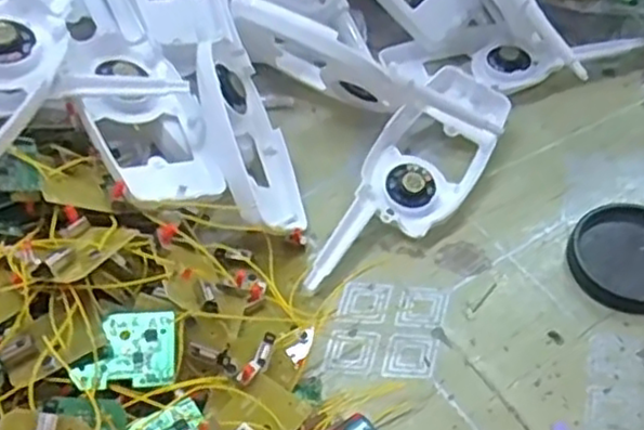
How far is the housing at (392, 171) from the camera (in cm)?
41.0
